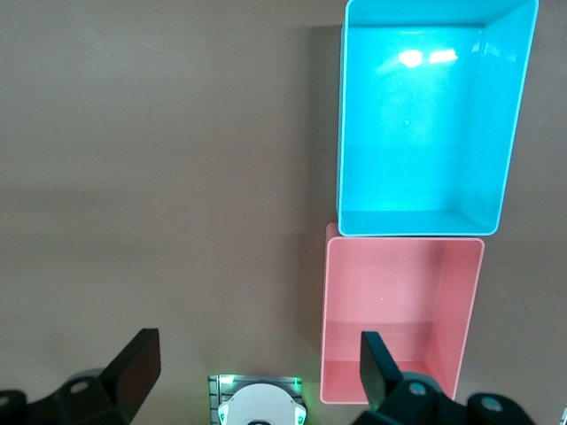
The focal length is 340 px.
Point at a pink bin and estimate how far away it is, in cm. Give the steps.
Position in the image: (404, 288)
Opposite edges: (323, 313), (469, 319)
Apparent span = √((469 − 323)² + (319 − 313)²) = 146 px
Physical span ≈ 25.6 cm
Depth = focal length × physical span / apparent span = 340 × 25.6 / 146 = 59.6 cm
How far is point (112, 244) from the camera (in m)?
0.634
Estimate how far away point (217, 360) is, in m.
0.707
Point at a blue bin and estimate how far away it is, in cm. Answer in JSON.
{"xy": [434, 68], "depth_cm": 54.1}
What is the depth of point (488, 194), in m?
0.524
